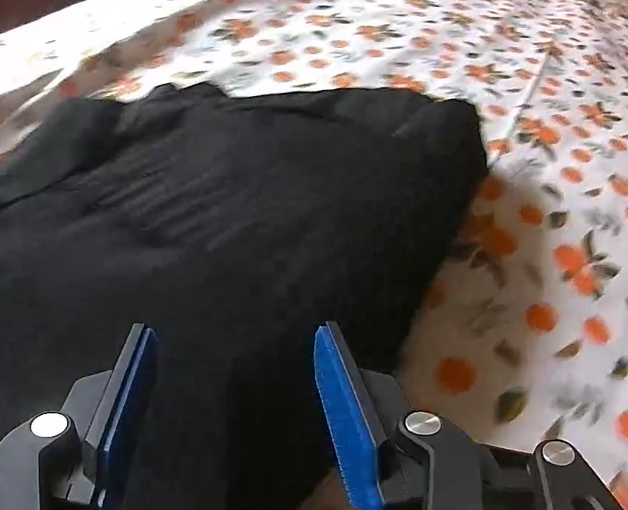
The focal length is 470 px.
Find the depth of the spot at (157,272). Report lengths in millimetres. 174 mm.
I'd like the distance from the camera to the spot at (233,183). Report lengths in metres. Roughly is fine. 0.21 m.
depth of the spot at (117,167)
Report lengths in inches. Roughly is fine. 8 in.
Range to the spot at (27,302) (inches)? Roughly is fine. 6 in.
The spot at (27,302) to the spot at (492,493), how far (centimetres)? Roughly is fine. 17 cm.
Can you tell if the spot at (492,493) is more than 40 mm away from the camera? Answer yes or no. Yes.
